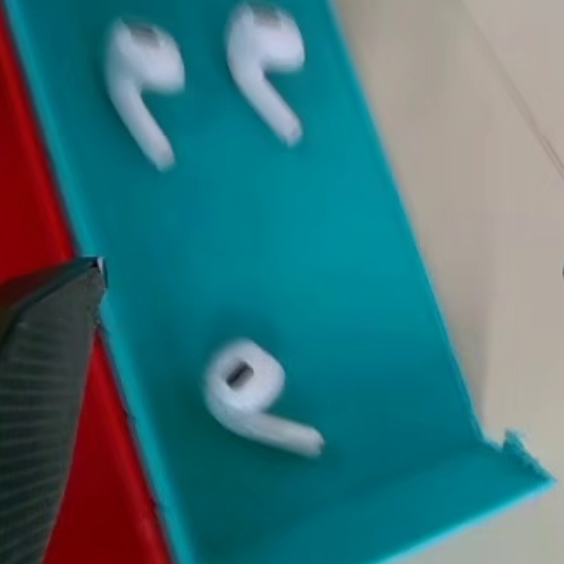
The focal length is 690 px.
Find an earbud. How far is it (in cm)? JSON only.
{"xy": [245, 379], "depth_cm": 18.4}
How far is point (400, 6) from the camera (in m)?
0.237
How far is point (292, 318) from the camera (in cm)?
20.5
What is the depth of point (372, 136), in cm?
22.3
